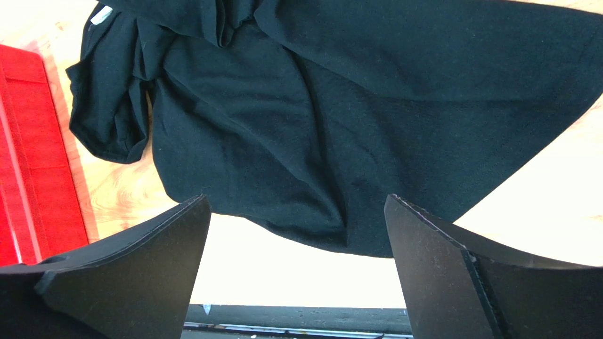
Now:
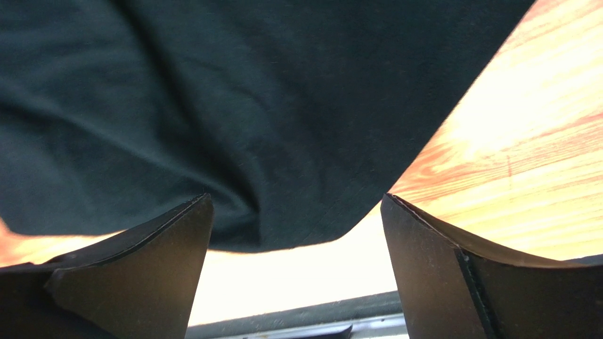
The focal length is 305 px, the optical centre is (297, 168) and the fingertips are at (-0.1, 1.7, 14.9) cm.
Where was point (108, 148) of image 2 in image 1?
[258, 159]
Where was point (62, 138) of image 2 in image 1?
[231, 145]
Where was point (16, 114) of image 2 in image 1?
[208, 124]
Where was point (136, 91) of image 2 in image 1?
[301, 132]
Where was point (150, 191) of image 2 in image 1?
[277, 193]
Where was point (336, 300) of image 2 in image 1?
[379, 307]
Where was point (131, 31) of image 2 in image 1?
[307, 98]
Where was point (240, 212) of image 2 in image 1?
[335, 223]
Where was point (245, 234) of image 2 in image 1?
[334, 238]
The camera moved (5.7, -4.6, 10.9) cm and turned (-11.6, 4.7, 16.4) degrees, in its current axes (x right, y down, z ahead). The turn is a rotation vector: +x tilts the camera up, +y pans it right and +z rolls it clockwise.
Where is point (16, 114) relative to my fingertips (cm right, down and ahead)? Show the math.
Same point in image 1: (208, 124)
Lens distortion: small
With the camera's turn undone = (208, 124) rotated by (11.6, -4.7, -16.4) degrees = (157, 90)
Shift in x = 157 - 16 = 141 px
Pixels from centre = 157 - 297 = -140 px
Depth = (focal length · move right - pixels from centre · move ahead) / shift = (305 · 5.7 - (-140) · 10.9) / 141 = (1738.5 - (-1526)) / 141 = 3264.5 / 141 = 23.2 cm
Right of the camera ≈ -21.7 cm
Down from the camera ≈ -4.2 cm
Offset = (right, down, depth) - fingertips = (-21.7, -4.2, 23.2) - (-0.1, 1.7, 14.9) = (-21.6, -5.9, 8.3) cm
Between the fingers? no
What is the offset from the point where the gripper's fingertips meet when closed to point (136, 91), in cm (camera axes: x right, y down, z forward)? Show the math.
Same point in image 1: (301, 132)
Lens distortion: small
With the camera's turn undone = (301, 132) rotated by (11.6, -4.7, -16.4) degrees = (256, 72)
Shift in x = 256 - 136 = 120 px
Pixels from centre = 256 - 297 = -41 px
Depth = (focal length · move right - pixels from centre · move ahead) / shift = (305 · 5.7 - (-41) · 10.9) / 120 = (1738.5 - (-446.9)) / 120 = 2185.4 / 120 = 18.2 cm
Right of the camera = (x - centre x) · depth / focal length = (136 - 297) · 18.2 / 305 = -9.6 cm
Down from the camera = (y - centre y) · depth / focal length = (91 - 168) · 18.2 / 305 = -4.6 cm
Offset = (right, down, depth) - fingertips = (-9.6, -4.6, 18.2) - (-0.1, 1.7, 14.9) = (-9.5, -6.3, 3.3) cm
Between the fingers? no
